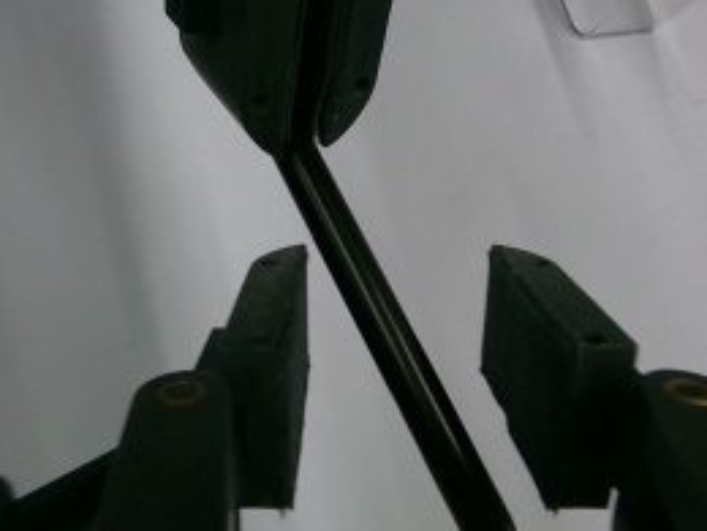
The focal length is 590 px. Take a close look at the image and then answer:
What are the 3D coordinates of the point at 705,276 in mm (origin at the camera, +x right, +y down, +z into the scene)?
(165, 5, 277)

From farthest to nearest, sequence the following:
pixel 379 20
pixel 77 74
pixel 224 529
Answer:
1. pixel 77 74
2. pixel 379 20
3. pixel 224 529

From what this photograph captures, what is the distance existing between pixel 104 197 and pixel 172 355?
0.055 metres

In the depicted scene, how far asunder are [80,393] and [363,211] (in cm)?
11.2

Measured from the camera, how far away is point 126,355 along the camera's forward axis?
179mm

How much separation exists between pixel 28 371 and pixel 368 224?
0.120 m

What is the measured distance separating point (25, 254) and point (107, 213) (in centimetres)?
2.6

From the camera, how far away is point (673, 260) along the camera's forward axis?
0.892 ft

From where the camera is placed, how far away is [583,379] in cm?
7.1

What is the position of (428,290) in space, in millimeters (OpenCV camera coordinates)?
(28, 9, 222)

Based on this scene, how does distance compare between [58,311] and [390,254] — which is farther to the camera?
[390,254]

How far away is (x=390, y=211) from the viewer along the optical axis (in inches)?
8.79

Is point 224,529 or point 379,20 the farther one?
point 379,20

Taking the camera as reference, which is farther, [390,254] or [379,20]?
[390,254]

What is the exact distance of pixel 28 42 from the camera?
0.616 ft

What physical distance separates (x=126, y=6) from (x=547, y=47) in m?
0.182

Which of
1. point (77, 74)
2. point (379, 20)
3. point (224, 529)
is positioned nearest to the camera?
point (224, 529)

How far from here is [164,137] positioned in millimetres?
198

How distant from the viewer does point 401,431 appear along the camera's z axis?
20.6 centimetres

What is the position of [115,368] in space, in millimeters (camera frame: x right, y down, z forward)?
(-72, 31, 177)

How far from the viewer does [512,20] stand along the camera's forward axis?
26.7cm

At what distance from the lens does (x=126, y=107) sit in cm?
19.5

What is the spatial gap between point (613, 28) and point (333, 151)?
0.163m
